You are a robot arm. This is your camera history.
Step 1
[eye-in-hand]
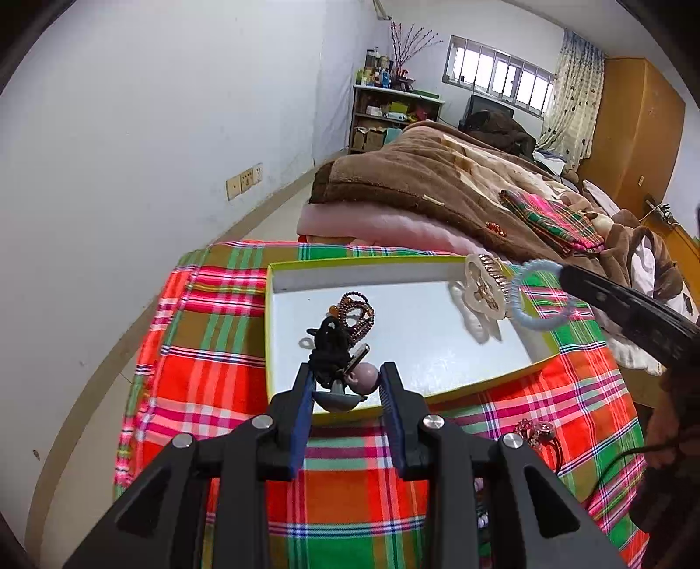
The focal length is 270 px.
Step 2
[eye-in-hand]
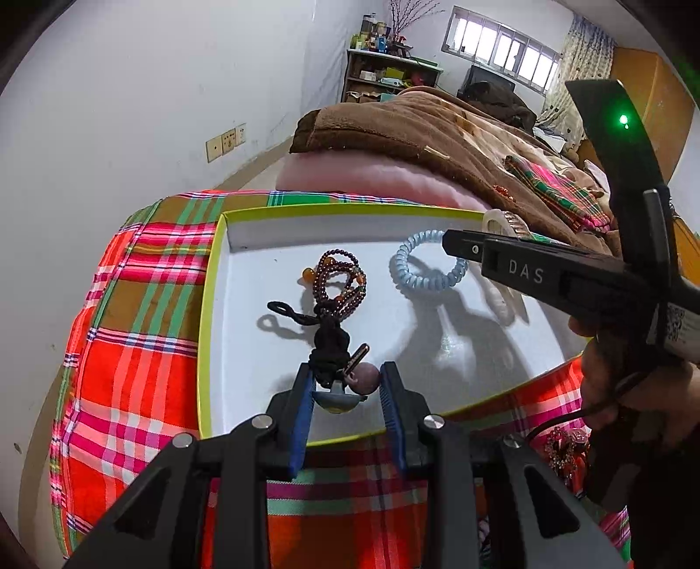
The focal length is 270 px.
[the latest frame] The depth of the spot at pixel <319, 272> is 170 mm.
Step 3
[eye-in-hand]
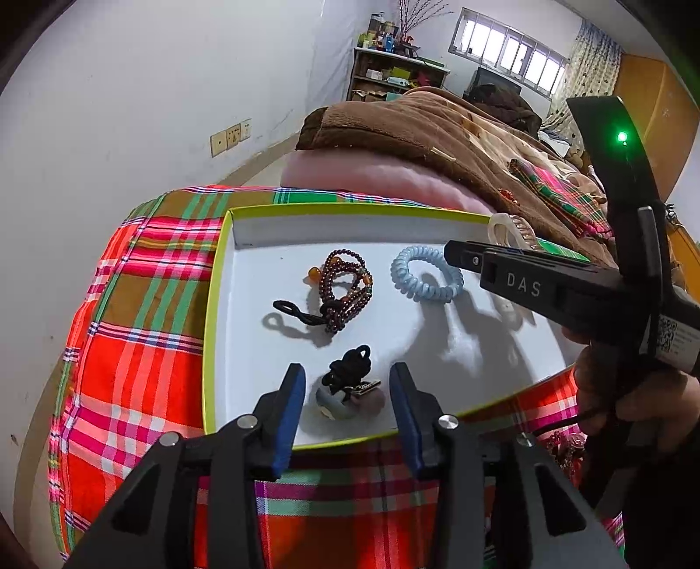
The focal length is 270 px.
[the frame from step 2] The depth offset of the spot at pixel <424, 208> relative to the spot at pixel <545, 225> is -156 mm.
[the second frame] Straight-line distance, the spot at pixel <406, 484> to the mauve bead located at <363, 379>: 64 mm.
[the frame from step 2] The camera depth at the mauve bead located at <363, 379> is 112 mm.
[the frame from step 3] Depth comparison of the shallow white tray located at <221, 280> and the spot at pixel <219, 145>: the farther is the spot at pixel <219, 145>.
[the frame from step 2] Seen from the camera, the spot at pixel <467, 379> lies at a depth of 151 mm.
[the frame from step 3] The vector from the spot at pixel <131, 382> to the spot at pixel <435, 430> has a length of 155 mm.
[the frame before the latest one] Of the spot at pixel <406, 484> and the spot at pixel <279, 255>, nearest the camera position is the spot at pixel <406, 484>.
